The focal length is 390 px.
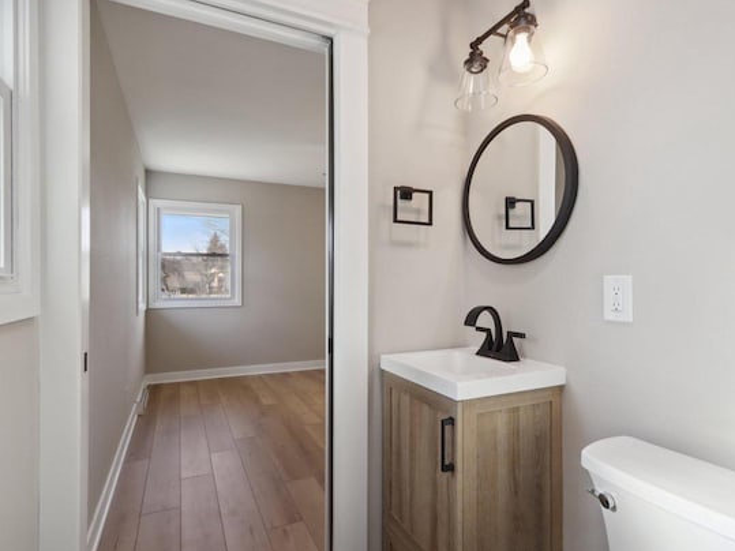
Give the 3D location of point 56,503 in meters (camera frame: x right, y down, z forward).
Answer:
(-0.89, 0.65, 1.11)

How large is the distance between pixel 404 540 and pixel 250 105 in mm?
2824

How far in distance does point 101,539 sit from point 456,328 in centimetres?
189

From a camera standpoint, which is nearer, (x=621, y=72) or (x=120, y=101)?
(x=621, y=72)

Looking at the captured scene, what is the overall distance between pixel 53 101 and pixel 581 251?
5.38ft

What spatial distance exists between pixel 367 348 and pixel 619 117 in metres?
1.11

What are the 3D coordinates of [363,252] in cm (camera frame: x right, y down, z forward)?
(-1, -9, 150)

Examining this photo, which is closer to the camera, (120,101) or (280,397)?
(120,101)

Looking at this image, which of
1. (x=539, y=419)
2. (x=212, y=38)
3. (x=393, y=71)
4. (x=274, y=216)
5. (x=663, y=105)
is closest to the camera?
(x=663, y=105)

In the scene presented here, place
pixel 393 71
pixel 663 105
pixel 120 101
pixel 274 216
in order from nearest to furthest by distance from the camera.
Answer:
pixel 663 105, pixel 393 71, pixel 120 101, pixel 274 216

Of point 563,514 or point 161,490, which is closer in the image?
point 563,514

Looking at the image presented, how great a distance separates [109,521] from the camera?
192 centimetres

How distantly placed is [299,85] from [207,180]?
2.62m

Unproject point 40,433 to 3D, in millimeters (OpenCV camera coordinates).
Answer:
(-920, 444, 1099)

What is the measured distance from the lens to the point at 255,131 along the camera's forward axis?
3.35 m

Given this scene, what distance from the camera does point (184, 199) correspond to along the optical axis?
4.61m

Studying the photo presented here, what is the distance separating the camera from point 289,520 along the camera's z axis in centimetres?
193

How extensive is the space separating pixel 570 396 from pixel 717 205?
69 centimetres

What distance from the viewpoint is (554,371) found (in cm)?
128

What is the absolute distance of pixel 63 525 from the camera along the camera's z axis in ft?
3.66

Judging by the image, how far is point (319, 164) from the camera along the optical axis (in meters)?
4.27

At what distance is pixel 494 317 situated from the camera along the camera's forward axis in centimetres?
147

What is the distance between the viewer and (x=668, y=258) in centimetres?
102
